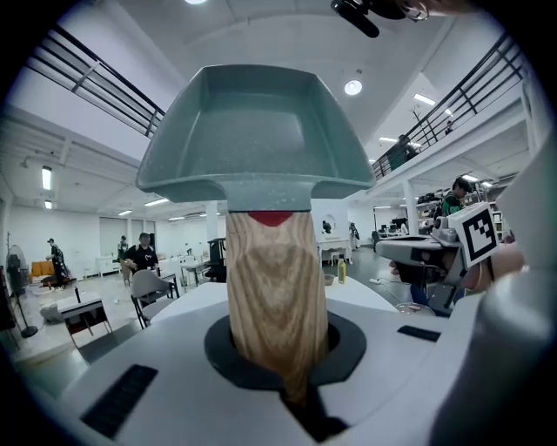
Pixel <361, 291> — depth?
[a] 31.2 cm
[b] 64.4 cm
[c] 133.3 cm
b
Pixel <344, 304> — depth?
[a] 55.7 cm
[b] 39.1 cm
a
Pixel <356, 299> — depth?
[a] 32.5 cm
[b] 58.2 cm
b
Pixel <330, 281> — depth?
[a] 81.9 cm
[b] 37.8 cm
a
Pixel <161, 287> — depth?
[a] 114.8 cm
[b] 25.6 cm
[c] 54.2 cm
a
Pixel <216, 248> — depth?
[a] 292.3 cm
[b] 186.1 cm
a
